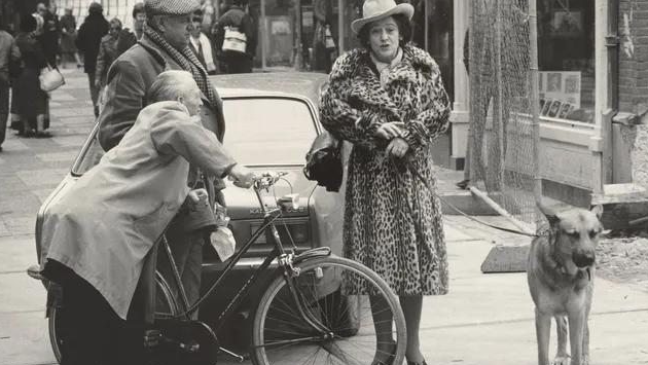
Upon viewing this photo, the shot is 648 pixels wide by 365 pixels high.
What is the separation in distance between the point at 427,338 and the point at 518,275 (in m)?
3.12

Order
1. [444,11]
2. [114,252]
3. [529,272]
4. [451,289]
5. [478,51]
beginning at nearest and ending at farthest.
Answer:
[114,252] < [529,272] < [451,289] < [478,51] < [444,11]

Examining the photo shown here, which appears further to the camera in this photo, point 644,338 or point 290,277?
point 644,338

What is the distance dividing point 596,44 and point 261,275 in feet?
33.5

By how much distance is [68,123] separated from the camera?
1595 inches

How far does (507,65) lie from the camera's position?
17.6m

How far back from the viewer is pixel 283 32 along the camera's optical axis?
4534 cm

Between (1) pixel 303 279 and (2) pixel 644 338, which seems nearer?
(1) pixel 303 279

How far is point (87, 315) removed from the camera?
941 centimetres

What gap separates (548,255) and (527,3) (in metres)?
6.05

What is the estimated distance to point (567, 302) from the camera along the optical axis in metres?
10.5

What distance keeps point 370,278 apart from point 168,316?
3.41 feet

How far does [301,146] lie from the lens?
1356cm

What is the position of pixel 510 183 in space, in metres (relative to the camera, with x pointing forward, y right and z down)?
(17.71, 1.42, 0.01)

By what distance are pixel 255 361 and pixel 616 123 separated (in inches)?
388

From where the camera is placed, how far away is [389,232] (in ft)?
36.8

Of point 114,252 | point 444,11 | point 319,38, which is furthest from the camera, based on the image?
point 319,38

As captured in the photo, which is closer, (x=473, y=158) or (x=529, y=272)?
(x=529, y=272)

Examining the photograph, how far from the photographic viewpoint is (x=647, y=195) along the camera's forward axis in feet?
56.9

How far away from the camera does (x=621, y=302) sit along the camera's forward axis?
46.7ft

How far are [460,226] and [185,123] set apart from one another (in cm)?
1068

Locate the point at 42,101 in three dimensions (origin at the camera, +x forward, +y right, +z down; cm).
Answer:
(3637, -440, -127)

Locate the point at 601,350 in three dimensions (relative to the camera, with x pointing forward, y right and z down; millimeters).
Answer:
(12286, 1465, 886)
